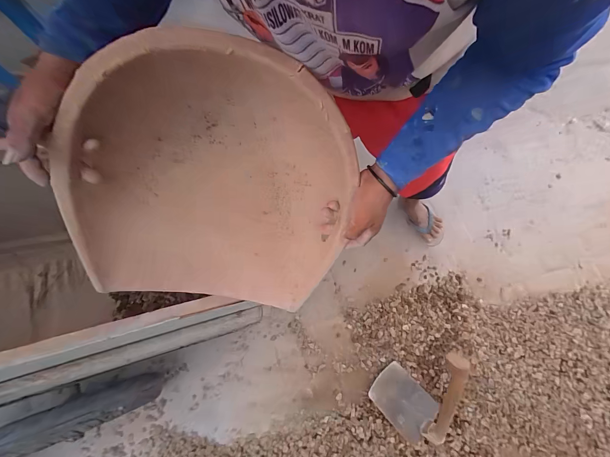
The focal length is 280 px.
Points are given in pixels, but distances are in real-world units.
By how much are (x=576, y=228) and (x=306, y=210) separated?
1448 millimetres

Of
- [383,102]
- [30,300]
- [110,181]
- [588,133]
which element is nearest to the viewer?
[110,181]

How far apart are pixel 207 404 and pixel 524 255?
1526mm

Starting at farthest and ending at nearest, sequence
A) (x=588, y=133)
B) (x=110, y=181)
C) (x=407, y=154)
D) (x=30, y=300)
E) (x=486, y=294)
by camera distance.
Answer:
(x=588, y=133)
(x=486, y=294)
(x=30, y=300)
(x=110, y=181)
(x=407, y=154)

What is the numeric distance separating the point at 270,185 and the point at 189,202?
157 millimetres

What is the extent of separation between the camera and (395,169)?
0.398 meters

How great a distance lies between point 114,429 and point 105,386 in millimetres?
180

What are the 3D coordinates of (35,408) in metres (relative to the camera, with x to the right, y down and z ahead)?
(-1.243, 0.833, 1.312)

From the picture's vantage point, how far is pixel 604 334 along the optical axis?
1020 mm

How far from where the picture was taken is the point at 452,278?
1.212 meters

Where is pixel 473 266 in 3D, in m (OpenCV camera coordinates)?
(0.757, 0.170, 1.241)

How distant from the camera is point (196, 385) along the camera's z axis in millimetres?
1215

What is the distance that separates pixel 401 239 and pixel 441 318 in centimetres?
37.0

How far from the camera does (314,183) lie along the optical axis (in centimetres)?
52.2

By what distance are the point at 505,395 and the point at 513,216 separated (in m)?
0.782

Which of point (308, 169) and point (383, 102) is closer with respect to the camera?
point (308, 169)

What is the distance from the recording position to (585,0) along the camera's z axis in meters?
0.196

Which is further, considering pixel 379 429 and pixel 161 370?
pixel 161 370

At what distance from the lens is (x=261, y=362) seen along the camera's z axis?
1189 millimetres

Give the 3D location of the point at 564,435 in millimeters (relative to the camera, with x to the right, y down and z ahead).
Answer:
(796, 633, 844)

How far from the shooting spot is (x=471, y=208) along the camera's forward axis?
1.332 metres

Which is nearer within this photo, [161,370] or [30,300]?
[30,300]

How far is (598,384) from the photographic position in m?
0.880
